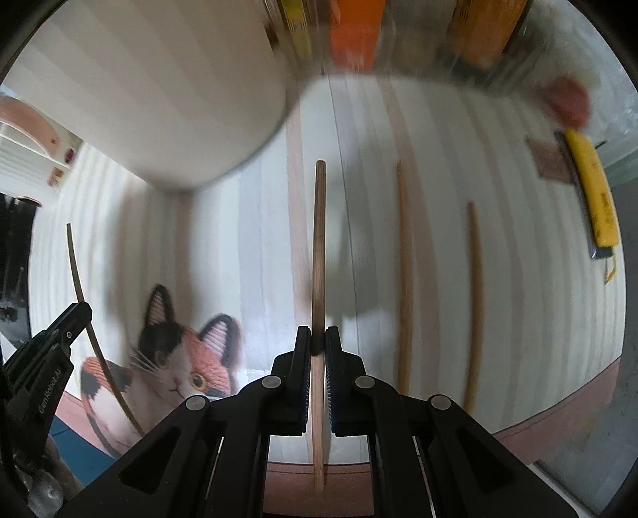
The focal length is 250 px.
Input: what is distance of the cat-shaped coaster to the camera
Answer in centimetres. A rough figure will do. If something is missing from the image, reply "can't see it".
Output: 17
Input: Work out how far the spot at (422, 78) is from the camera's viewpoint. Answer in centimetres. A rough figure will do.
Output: 16
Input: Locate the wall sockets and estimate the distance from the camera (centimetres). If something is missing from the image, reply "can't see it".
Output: can't see it
